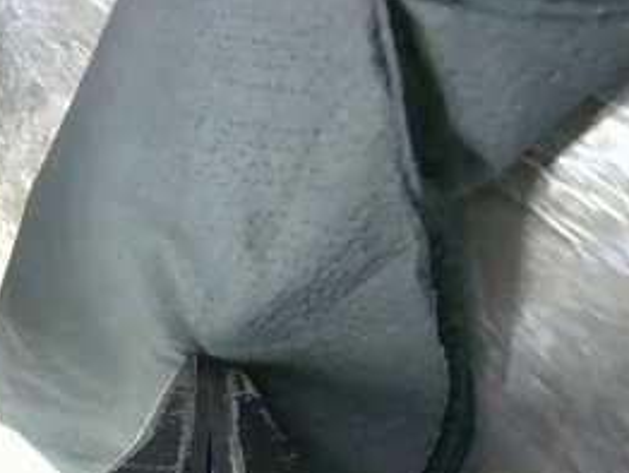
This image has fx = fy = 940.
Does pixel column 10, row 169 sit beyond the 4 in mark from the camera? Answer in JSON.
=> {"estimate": true}
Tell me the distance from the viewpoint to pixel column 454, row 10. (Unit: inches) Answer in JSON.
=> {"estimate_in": 3.5}
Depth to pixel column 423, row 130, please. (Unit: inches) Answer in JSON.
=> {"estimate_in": 3.8}
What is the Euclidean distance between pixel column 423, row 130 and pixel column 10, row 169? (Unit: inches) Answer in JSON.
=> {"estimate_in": 4.6}
